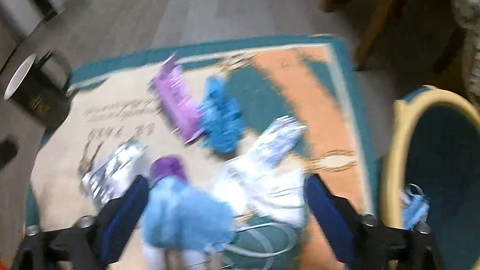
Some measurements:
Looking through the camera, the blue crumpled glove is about 20.9 centimetres away.
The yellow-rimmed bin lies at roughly 15.6 centimetres from the camera.
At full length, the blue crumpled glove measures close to 8.7 centimetres.
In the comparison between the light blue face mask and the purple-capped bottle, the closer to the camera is the light blue face mask.
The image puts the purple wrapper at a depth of 24.2 centimetres.
